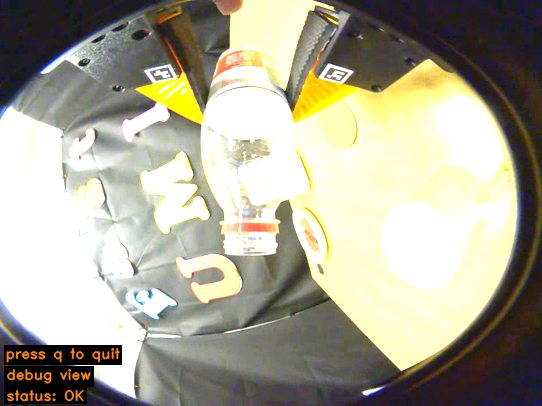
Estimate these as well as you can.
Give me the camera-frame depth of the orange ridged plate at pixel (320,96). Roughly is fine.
About 9 centimeters

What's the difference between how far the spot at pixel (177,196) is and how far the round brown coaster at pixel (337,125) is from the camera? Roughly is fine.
About 49 centimeters

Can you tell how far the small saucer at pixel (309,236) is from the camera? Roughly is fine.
About 58 centimeters

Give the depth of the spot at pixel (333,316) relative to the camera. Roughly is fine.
About 79 centimeters

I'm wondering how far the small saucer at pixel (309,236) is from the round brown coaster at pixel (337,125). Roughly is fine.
About 42 centimeters

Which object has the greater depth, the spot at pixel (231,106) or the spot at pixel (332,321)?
The spot at pixel (332,321)

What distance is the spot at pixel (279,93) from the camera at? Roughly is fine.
About 10 centimeters

